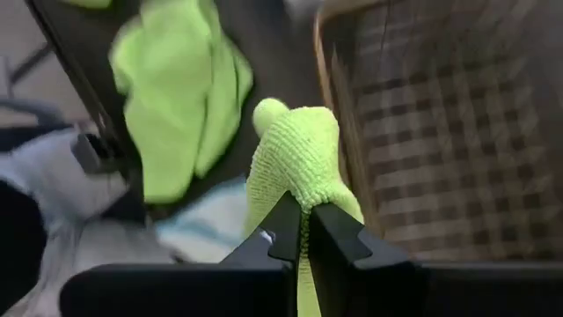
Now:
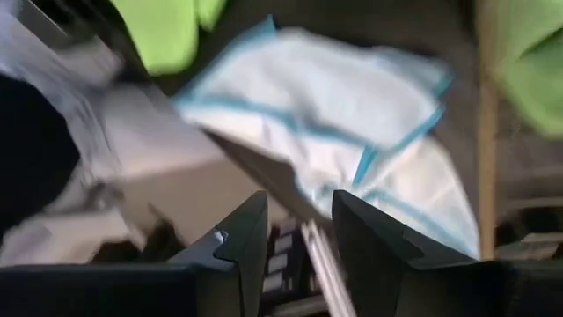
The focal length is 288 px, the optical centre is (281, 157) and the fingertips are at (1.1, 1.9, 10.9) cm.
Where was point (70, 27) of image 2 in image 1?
[105, 162]
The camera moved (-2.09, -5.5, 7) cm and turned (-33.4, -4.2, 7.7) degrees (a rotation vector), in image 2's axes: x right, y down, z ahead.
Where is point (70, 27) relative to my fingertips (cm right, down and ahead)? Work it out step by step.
Match in image 1: (105, 162)
Lens distortion: small
Without the rotation = (105, 162) rotated by (33.4, 4.2, -7.7) degrees = (100, 7)
Shift in x = 100 - 70 = 30 px
Pixels from centre = 100 - 281 = -181 px
Depth = (focal length * move right - pixels from centre * move ahead) / shift = (288 * (-2.09) - (-181) * 7) / 30 = (-601.92 - (-1267)) / 30 = 665.08 / 30 = 22.2 cm
Right of the camera ~ -16.4 cm
Down from the camera ~ -10.2 cm
Offset = (right, down, depth) - fingertips = (-16.4, -10.2, 22.2) - (1.1, 1.9, 10.9) = (-17.5, -12.1, 11.3) cm
Between the fingers? no
